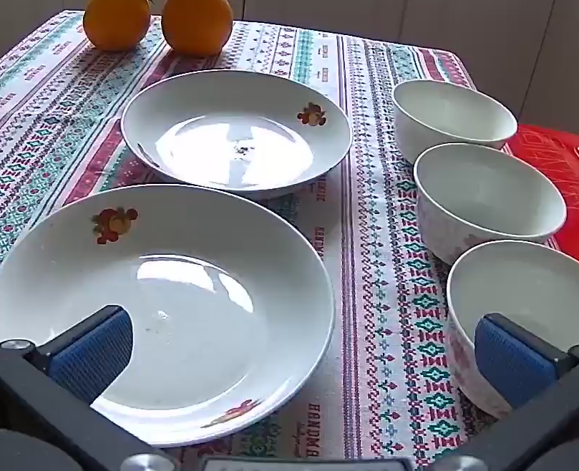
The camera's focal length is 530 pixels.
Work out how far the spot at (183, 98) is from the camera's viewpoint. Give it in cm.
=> I'd say 45.4 centimetres.
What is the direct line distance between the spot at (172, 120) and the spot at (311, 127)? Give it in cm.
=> Estimated: 12.0 centimetres.
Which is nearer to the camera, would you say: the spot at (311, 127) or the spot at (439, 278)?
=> It's the spot at (439, 278).
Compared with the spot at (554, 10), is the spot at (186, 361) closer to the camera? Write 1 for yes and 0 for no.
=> 1
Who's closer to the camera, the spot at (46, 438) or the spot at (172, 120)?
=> The spot at (46, 438) is closer to the camera.
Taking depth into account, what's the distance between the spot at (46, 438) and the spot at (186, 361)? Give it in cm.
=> Close to 20.7 centimetres.
